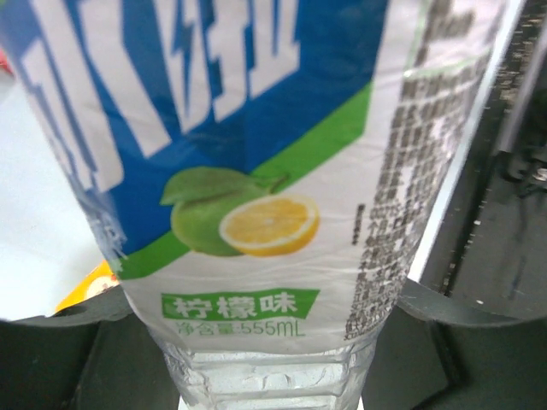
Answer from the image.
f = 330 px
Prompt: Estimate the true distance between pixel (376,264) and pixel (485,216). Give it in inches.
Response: 15.7

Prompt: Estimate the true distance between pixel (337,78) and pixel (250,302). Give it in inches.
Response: 1.8

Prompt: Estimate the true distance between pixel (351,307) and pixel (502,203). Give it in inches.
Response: 16.2

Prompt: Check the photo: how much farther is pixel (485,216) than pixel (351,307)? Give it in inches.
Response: 12.7

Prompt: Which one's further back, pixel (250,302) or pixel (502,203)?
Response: pixel (502,203)

